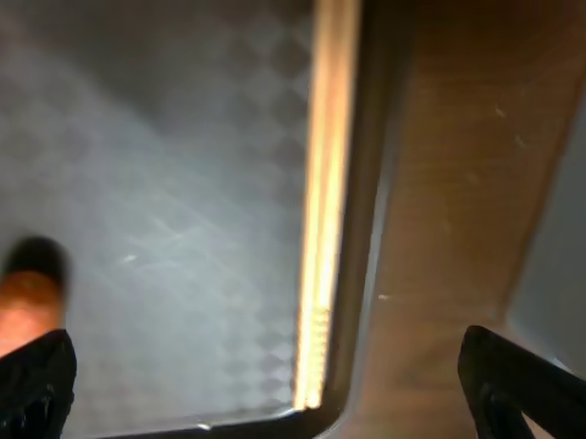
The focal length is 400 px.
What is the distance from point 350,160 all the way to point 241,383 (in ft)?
0.446

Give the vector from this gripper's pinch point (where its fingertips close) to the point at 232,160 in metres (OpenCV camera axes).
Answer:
(-0.015, -0.058, 0.059)

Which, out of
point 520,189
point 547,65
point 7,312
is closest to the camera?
point 7,312

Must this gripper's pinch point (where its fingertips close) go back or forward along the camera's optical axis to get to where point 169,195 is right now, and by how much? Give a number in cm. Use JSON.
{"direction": "forward", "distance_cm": 6.1}

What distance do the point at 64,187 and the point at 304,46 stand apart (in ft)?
0.343

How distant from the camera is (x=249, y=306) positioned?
0.190 m

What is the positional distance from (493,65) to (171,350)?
19.0 cm

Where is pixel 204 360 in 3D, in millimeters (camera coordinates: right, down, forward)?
(-46, 73, 202)

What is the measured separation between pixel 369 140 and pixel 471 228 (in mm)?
72

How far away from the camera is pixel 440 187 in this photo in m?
0.180

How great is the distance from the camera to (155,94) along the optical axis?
13.7 cm

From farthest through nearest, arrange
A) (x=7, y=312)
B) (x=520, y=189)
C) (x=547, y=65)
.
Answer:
1. (x=520, y=189)
2. (x=547, y=65)
3. (x=7, y=312)

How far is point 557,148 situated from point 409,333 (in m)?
0.113

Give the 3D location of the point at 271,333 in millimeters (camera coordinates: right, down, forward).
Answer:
(-11, 58, 201)

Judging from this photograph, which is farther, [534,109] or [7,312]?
[534,109]

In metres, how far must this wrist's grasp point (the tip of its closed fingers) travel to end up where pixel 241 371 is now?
0.127

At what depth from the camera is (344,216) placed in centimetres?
17.5

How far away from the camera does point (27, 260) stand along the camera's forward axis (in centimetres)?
15.7

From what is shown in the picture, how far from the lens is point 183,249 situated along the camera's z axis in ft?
0.554

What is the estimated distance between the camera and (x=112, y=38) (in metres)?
0.126

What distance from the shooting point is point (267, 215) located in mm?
169

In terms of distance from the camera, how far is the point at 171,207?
15.8 centimetres

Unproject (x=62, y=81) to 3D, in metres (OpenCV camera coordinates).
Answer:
(-0.079, -0.048, 0.129)

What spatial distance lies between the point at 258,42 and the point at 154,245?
0.092 metres

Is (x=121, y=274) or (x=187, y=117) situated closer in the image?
(x=187, y=117)

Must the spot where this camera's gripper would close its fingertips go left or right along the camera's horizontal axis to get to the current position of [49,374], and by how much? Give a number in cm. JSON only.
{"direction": "left", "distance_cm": 4.3}

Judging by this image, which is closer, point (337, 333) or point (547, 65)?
point (547, 65)
